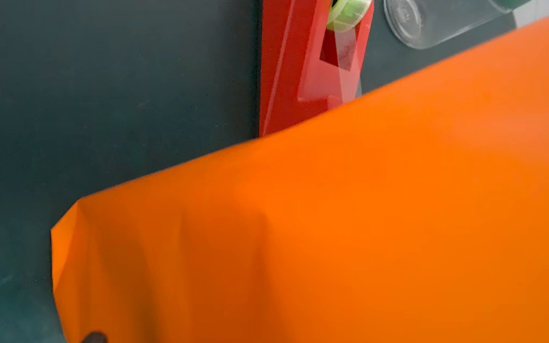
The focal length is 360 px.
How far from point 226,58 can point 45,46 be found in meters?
0.121

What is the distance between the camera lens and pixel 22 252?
0.559 feet

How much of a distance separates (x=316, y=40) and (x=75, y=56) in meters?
0.153

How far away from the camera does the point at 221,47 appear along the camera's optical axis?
0.263 m

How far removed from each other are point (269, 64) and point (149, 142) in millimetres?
106

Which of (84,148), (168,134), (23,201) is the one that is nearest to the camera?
(23,201)

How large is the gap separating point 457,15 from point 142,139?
0.308 m

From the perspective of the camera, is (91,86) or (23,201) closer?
(23,201)

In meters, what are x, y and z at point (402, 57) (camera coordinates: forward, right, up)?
(0.402, 0.132, 0.114)

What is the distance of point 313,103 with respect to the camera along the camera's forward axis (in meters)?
0.236

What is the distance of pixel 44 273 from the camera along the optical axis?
0.175 meters

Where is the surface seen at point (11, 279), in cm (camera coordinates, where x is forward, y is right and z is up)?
(16.6, -13.0, -5.0)

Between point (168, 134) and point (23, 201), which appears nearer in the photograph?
point (23, 201)

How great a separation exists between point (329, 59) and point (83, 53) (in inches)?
6.26

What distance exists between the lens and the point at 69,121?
0.629 feet

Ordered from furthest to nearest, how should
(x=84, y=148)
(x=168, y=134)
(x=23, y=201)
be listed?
(x=168, y=134), (x=84, y=148), (x=23, y=201)

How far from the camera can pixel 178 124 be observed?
0.234m

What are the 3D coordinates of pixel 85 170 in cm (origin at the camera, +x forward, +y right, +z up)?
(19.4, -10.8, 0.1)

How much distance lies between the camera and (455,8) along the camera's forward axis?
1.146ft

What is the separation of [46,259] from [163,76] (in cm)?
12.4

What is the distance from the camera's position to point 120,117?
0.689 ft

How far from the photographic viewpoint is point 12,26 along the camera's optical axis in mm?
180
